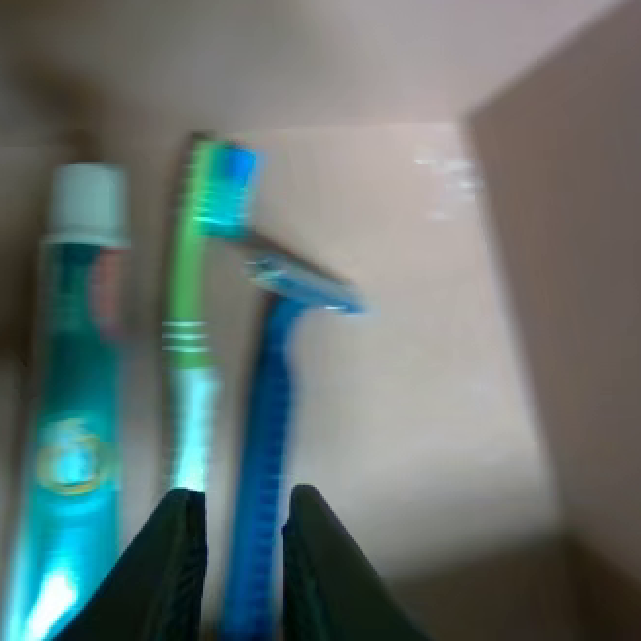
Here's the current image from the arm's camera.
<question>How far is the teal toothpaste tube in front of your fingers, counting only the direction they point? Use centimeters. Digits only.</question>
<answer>4.0</answer>
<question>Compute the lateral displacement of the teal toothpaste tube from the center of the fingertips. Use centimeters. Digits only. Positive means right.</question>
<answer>-3.9</answer>
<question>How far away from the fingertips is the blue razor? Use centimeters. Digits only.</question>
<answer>10.9</answer>
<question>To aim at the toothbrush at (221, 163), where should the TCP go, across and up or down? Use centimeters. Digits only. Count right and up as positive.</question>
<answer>(-0.2, +2.3)</answer>
